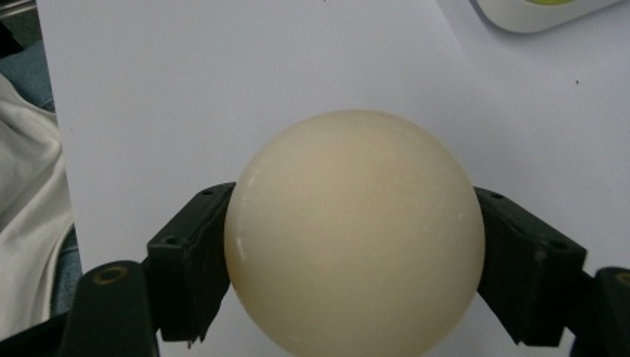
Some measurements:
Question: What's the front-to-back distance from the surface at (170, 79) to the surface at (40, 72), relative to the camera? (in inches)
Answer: 4.6

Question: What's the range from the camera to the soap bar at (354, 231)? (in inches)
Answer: 2.9

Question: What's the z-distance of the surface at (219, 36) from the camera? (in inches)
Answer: 7.3

